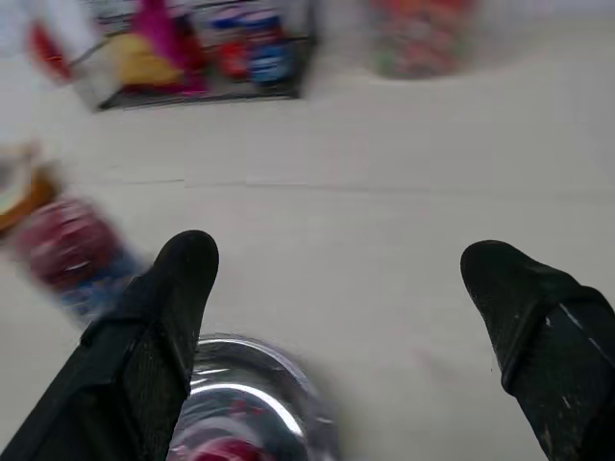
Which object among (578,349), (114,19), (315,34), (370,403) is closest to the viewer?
(578,349)

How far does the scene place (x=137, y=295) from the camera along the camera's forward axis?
0.235ft

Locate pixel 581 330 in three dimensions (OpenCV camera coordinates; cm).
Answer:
(4.5, 1.6, 6.1)

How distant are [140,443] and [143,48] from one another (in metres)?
0.499

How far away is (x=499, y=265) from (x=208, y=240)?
0.238 feet

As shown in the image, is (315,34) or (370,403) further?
(315,34)

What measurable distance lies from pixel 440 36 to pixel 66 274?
0.431 metres

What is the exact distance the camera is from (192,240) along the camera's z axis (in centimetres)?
9.6

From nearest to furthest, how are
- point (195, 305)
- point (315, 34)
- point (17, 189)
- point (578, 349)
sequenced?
point (578, 349) → point (195, 305) → point (17, 189) → point (315, 34)

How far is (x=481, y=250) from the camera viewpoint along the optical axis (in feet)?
0.319

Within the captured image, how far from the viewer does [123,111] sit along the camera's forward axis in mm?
515

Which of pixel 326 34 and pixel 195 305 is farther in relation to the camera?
pixel 326 34

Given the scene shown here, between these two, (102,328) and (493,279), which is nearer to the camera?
(102,328)

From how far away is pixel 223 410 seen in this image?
7.94 inches

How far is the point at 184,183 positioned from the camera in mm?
372

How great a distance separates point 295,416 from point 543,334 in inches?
5.67

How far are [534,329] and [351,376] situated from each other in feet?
0.479

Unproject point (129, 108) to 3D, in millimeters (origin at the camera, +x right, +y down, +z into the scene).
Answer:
(-241, -169, 520)

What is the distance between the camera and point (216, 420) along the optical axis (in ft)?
0.653

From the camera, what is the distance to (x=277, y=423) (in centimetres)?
19.0

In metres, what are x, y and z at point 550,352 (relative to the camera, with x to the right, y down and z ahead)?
(0.045, 0.022, 0.068)

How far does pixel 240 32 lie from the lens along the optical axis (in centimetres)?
44.1

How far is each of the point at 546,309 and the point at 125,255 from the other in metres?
0.254
